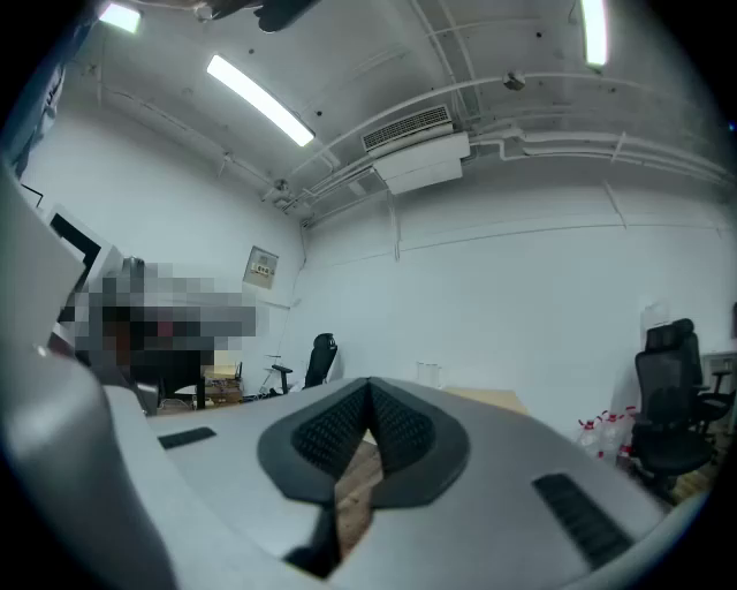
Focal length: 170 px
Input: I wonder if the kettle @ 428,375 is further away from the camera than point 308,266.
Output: no
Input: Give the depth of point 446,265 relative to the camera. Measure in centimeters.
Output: about 146.7 centimeters
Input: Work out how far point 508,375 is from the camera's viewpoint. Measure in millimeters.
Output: about 1020 millimeters
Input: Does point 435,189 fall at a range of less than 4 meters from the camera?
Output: yes
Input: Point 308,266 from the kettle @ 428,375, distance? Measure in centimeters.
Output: about 220.7 centimeters
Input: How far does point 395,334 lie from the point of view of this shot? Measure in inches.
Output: about 61.9 inches
